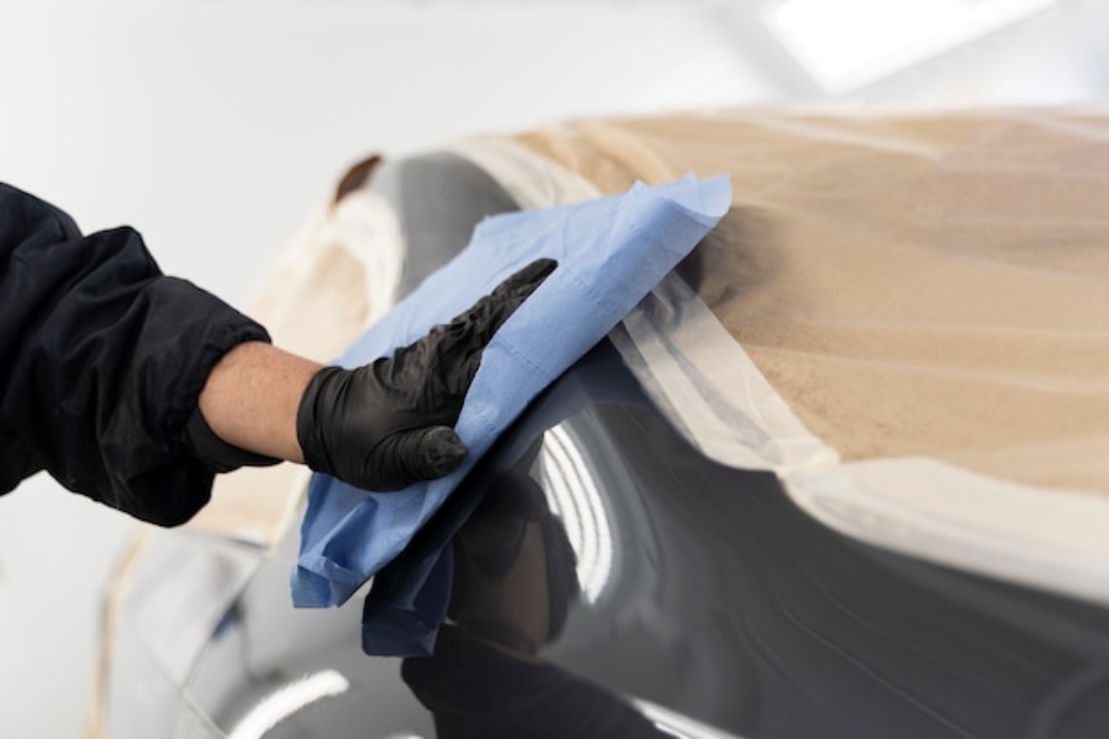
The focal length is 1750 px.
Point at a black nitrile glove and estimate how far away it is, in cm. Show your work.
Location: (406, 399)
Opposite edges: (316, 470), (553, 268)
Size in pixels = √((553 − 316)² + (470 − 268)²) = 311 px
Actual size ≈ 17.5 cm
Depth = focal length × actual size / size in pixels = 1750 × 17.5 / 311 = 98.5 cm
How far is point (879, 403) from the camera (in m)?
0.89
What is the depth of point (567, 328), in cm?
94.6
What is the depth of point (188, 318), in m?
1.07
